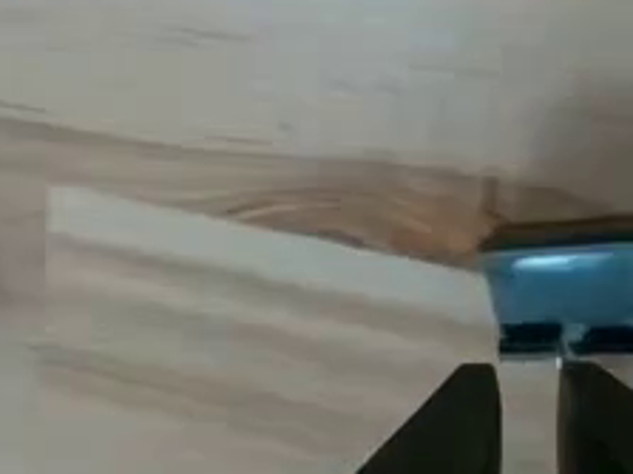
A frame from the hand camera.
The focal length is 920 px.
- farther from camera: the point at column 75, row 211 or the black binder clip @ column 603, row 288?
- Of the two, the point at column 75, row 211 and the black binder clip @ column 603, row 288, the farther is the point at column 75, row 211.
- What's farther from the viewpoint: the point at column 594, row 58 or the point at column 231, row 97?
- As for the point at column 594, row 58 and the point at column 231, row 97, the farther away is the point at column 231, row 97.
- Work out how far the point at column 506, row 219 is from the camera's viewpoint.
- Judging by eye, the point at column 506, row 219 is 5.7 inches from the camera.
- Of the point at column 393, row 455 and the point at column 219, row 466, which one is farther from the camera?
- Seen from the camera, of the point at column 219, row 466 and the point at column 393, row 455 the further one is the point at column 219, row 466.
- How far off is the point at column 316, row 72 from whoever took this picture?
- In this image, the depth of the point at column 316, row 72 is roughly 6.1 inches.
